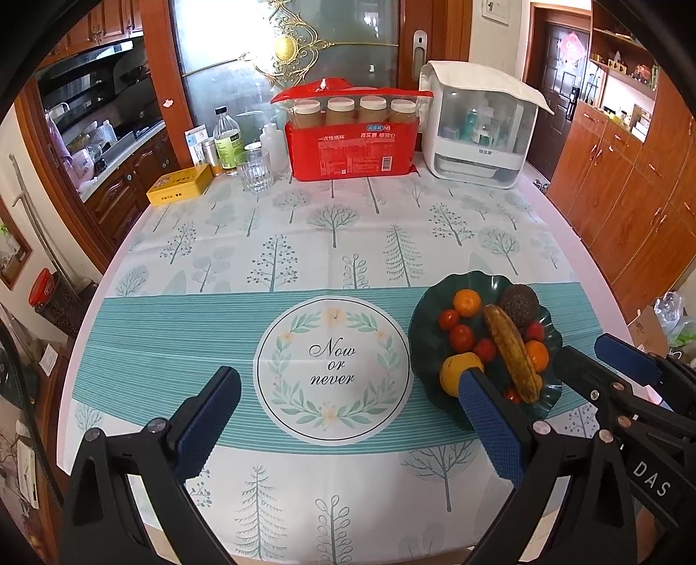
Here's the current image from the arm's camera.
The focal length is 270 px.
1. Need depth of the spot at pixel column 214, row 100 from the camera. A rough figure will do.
54 centimeters
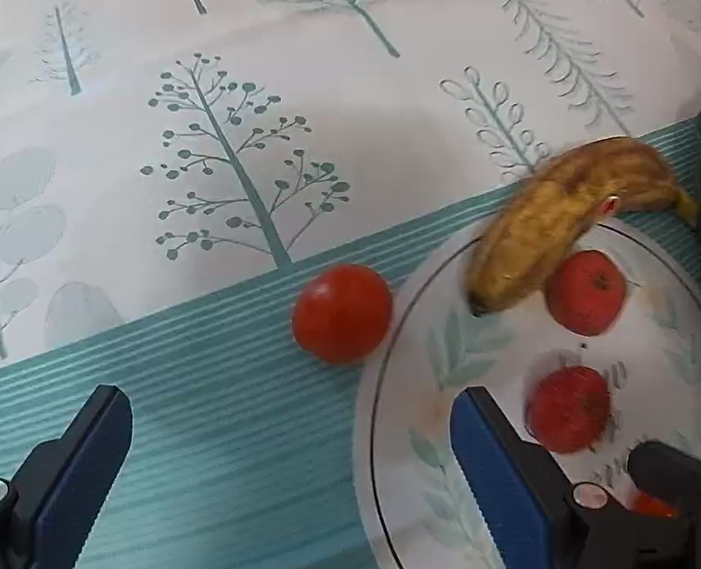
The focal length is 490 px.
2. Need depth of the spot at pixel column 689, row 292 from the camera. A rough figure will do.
21 centimeters
